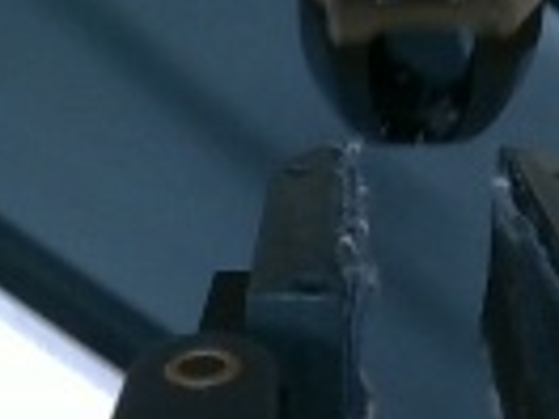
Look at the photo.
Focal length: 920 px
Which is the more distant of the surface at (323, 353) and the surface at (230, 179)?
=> The surface at (230, 179)
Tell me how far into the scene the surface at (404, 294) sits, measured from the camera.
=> 25.0cm
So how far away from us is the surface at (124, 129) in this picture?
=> 25.7cm
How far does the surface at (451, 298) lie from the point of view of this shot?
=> 25.0cm
